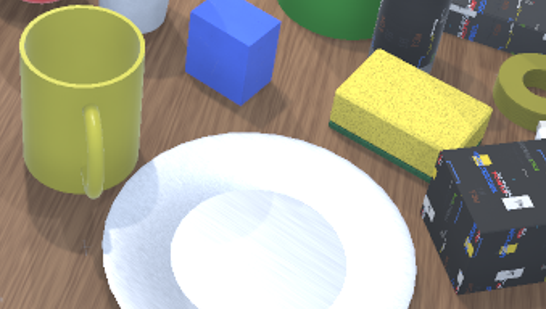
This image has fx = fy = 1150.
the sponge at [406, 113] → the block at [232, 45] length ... 0.132 m.
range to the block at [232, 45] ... 0.815 m.
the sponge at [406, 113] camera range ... 0.810 m.
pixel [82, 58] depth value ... 0.784 m.
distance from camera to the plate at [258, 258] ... 0.749 m.
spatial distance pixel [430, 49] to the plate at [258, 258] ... 0.228 m.
